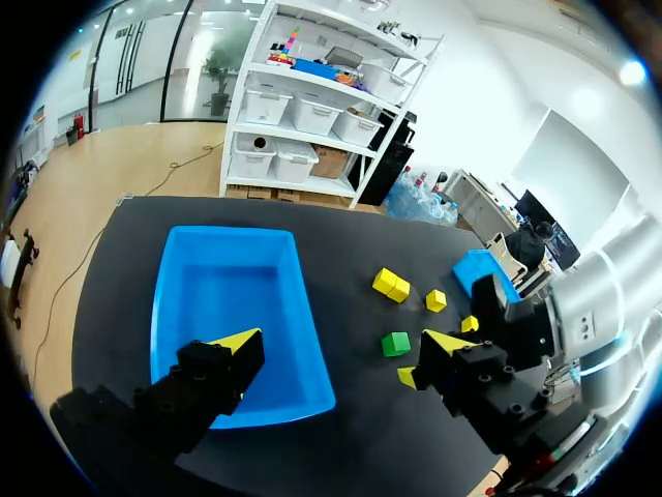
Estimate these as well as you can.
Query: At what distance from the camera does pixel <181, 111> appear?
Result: 159.8 cm
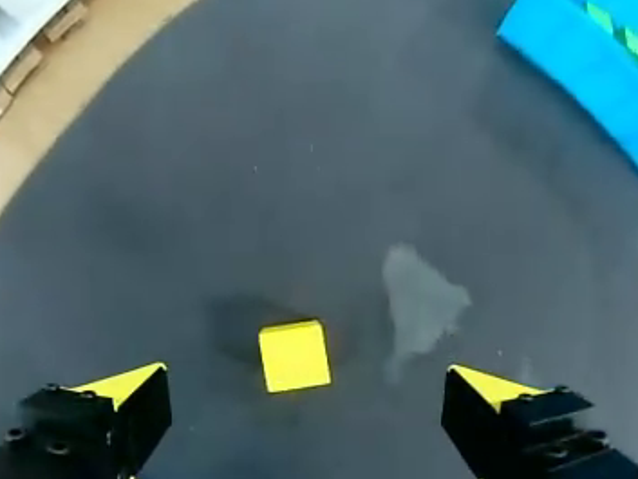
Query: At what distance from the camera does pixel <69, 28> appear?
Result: 100.0 cm
